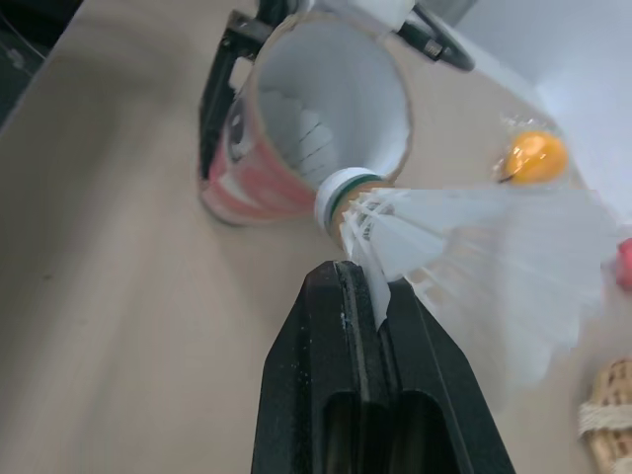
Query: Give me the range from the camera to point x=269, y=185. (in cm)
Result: 15.8 centimetres.
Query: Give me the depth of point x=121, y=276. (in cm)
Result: 20.5 centimetres.
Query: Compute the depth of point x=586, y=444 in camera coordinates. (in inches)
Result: 12.6 inches.
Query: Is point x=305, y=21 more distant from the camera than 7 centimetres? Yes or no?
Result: Yes.
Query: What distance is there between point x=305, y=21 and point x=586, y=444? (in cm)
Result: 38.7 centimetres.
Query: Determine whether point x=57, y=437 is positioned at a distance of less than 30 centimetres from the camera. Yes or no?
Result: Yes.
